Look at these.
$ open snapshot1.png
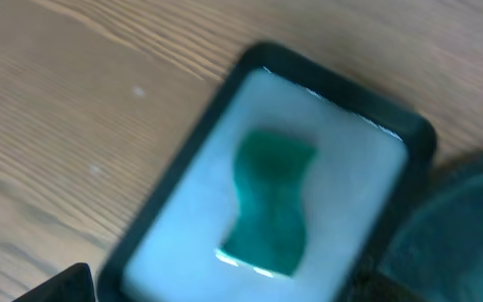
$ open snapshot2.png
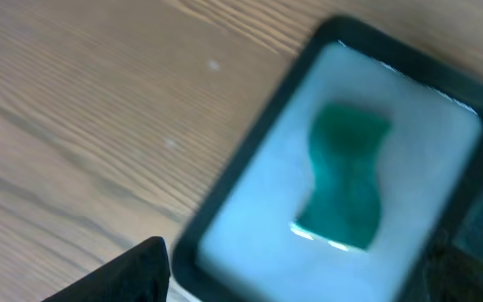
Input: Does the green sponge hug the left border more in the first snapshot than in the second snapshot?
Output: Yes
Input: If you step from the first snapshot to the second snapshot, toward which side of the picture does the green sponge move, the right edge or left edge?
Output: Right edge
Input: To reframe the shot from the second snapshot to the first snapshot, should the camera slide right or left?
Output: Right
